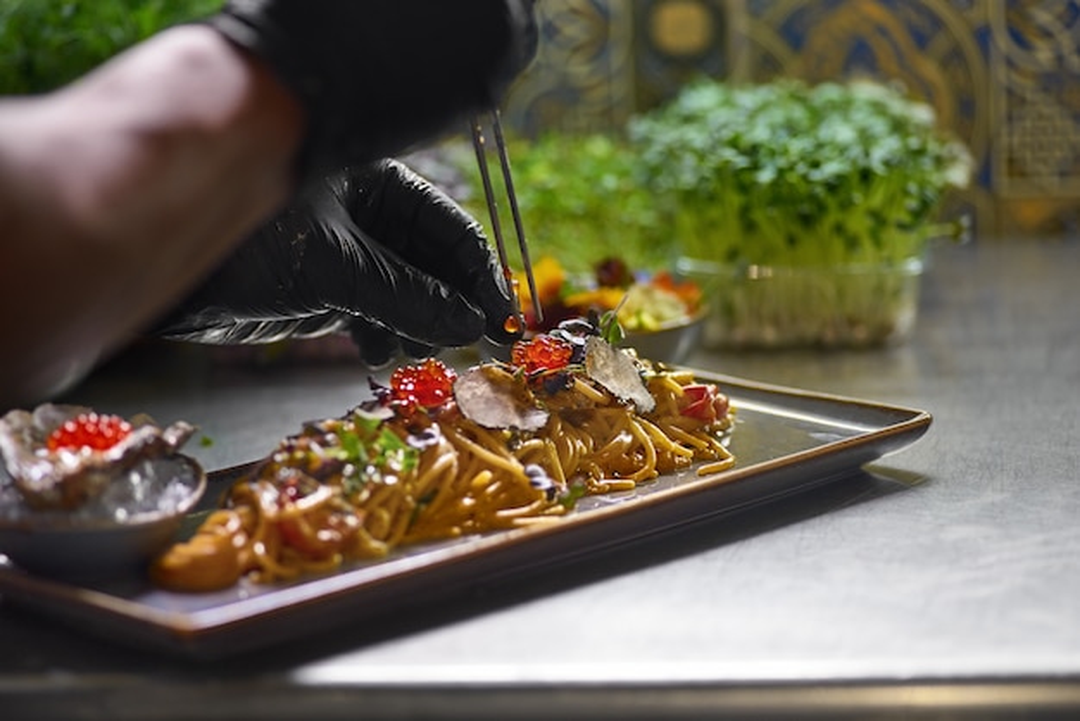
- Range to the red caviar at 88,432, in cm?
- 85.7cm.
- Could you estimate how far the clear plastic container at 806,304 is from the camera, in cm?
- 136.6cm.
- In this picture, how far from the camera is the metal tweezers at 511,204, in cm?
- 98.0cm.
